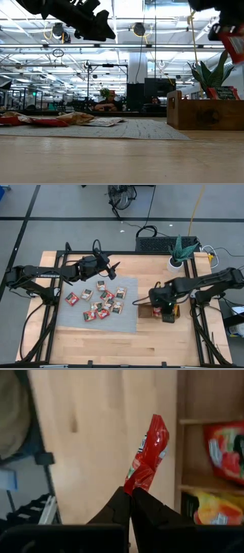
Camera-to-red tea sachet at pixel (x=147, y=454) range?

0.107 m

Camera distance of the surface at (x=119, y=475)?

0.287 m

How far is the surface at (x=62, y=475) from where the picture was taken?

0.343 m

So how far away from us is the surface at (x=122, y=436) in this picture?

0.262 m

